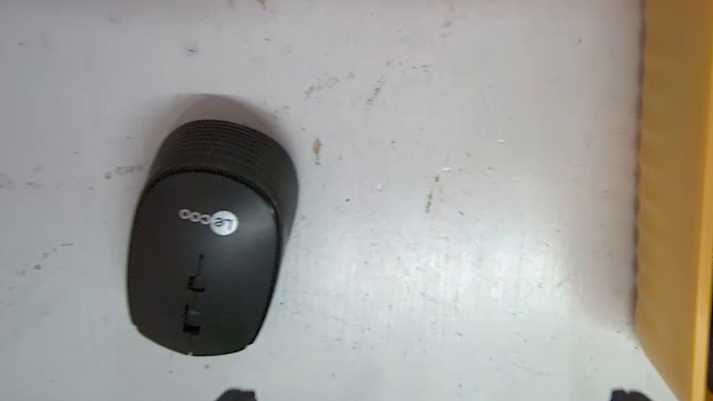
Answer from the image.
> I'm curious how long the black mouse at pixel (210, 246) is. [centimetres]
9.7
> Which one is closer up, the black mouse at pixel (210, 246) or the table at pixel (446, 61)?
black mouse
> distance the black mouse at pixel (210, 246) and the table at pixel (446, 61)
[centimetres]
12.0
